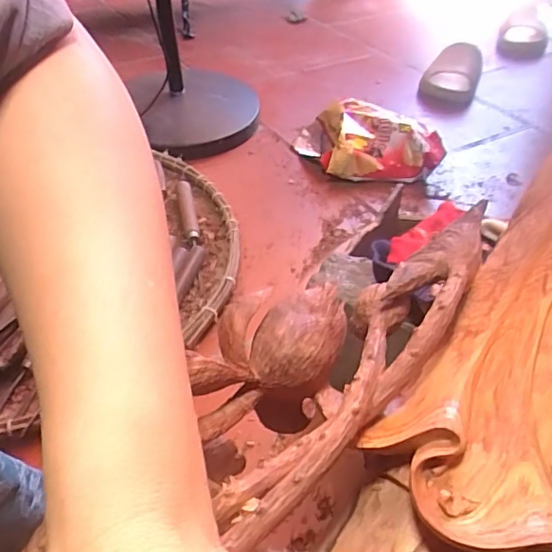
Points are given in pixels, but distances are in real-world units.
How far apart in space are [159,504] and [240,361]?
0.350 ft

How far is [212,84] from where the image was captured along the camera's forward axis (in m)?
0.96

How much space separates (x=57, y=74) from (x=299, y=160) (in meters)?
0.67

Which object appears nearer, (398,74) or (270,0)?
(398,74)

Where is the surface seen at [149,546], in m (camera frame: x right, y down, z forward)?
(-0.029, 0.063, 0.125)

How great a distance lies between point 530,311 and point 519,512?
98 millimetres

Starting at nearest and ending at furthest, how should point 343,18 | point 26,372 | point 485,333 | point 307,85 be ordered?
point 485,333 < point 26,372 < point 307,85 < point 343,18

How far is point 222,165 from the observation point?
2.803 feet

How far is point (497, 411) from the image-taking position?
221mm

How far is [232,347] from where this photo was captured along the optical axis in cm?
24.0

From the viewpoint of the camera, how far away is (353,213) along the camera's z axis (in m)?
0.75

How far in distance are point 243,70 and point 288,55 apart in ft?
0.42

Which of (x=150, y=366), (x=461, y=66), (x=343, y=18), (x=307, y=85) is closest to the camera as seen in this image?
(x=150, y=366)

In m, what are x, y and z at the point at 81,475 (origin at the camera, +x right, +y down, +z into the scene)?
(-0.049, 0.050, 0.135)

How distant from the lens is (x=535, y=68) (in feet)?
3.58

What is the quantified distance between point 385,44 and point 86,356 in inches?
47.13

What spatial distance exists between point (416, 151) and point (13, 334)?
572mm

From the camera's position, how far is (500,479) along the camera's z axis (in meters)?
0.20

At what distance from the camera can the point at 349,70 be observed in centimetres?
112.3

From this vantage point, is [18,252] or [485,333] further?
[485,333]

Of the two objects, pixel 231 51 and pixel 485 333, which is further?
pixel 231 51

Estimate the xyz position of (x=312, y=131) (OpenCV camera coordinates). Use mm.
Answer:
(60, -235, 877)

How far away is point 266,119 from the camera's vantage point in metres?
0.96
